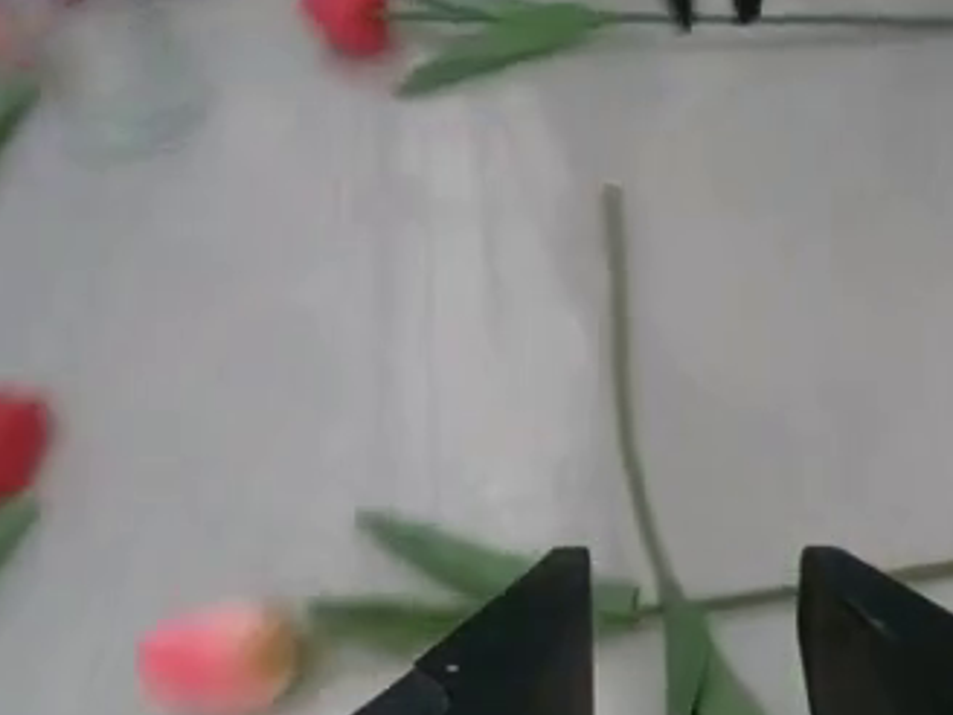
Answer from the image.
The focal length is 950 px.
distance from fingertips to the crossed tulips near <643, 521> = 19cm.
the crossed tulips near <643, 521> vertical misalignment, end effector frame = Down: 8cm.
